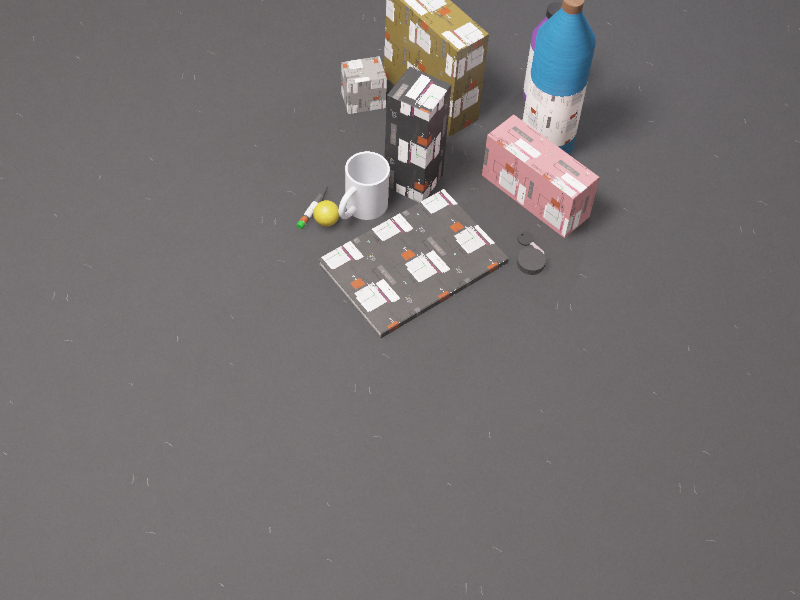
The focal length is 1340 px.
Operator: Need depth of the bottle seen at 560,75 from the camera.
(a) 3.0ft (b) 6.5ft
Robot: b
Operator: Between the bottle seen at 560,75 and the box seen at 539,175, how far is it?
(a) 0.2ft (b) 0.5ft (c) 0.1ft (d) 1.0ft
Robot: b
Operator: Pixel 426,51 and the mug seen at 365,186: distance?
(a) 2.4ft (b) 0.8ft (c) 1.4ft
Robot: b
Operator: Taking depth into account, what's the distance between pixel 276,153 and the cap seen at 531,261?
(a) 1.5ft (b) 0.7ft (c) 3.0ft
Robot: a
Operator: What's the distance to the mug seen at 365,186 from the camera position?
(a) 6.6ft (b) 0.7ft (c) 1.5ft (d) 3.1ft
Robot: a
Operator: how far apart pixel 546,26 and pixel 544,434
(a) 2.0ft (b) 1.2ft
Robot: a
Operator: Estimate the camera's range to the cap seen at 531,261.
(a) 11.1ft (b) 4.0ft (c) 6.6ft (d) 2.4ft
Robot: c
